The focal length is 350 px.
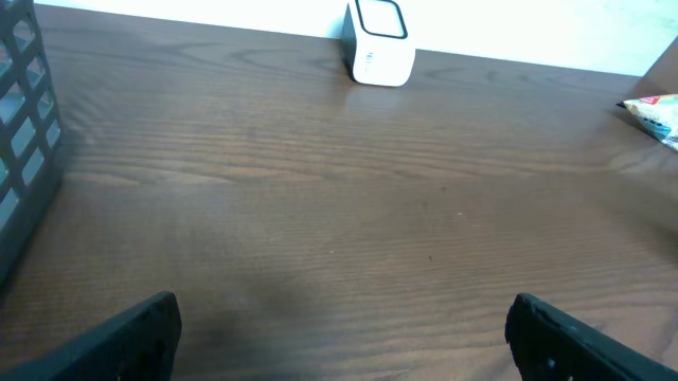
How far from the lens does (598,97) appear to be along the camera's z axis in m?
0.664

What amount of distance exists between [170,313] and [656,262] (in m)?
0.461

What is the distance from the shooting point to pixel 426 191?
355mm

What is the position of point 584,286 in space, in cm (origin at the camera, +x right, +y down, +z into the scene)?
(22.2, 8.7, 31.0)

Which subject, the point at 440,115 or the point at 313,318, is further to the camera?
the point at 440,115

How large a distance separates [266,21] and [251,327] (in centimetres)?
48.0

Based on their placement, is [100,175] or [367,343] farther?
[100,175]

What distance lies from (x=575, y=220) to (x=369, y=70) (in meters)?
0.311

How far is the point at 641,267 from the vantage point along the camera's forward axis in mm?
347

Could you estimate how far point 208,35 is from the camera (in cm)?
49.0

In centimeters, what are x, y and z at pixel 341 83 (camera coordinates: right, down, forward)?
(0.1, -15.0, 47.8)

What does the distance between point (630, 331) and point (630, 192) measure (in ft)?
0.801

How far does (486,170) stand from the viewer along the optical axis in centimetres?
40.5

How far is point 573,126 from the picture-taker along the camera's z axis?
55.1cm

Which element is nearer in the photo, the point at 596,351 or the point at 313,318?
the point at 596,351

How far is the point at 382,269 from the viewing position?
0.274 meters

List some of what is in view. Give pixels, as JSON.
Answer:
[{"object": "large grey mesh basket", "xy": [21, 138]}]

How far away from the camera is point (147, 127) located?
0.329 m
